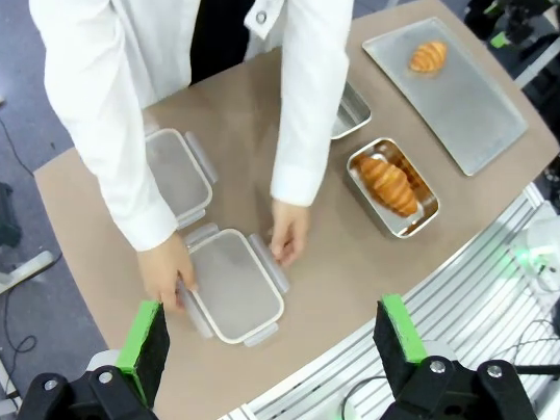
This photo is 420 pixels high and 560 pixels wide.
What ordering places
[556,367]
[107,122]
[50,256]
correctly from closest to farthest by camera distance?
[107,122] → [556,367] → [50,256]

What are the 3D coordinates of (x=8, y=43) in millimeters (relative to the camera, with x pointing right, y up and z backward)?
(-1652, 1016, -1720)

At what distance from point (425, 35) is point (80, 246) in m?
0.976

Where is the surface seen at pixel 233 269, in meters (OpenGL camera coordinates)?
(-0.082, -0.106, -0.662)

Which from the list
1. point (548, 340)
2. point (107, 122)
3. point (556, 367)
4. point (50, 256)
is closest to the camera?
point (107, 122)

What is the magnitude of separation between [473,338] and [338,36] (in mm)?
753

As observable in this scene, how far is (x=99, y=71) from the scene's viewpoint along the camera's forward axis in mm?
434

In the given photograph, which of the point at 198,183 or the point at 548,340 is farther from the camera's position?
the point at 548,340

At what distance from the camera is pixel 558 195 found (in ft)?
5.642

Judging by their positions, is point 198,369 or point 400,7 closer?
point 198,369

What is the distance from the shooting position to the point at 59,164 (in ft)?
2.226

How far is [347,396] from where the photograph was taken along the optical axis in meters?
0.737

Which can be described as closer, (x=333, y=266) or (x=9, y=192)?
(x=333, y=266)

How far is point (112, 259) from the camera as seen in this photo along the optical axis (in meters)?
0.641

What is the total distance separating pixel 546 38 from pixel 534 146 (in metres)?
1.582

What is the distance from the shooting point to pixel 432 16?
935 millimetres

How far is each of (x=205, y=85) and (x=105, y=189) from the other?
370mm

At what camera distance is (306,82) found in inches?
21.97

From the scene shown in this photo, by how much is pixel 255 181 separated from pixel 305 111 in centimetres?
19.7

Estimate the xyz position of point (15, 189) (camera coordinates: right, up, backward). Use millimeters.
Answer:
(-1258, 91, -1489)

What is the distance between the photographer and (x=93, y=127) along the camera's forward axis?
1.479 ft

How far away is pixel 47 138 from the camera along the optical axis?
1.581 metres

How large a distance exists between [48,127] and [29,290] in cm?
80.1
